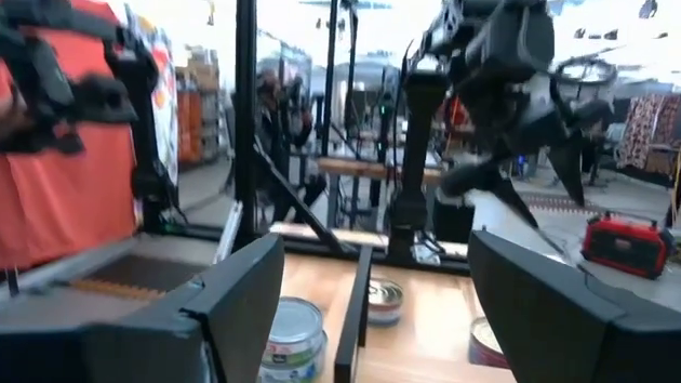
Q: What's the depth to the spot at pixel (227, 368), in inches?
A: I'd say 2.7 inches.
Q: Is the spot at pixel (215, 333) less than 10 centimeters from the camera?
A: yes
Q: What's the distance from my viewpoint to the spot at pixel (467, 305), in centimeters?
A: Around 66.2 centimeters.
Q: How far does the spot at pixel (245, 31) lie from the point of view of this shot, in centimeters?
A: The camera is 75.6 centimeters from the spot at pixel (245, 31).
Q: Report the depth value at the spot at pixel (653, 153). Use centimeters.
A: Its depth is about 369.1 centimeters.
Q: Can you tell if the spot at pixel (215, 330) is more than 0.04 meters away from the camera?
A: yes
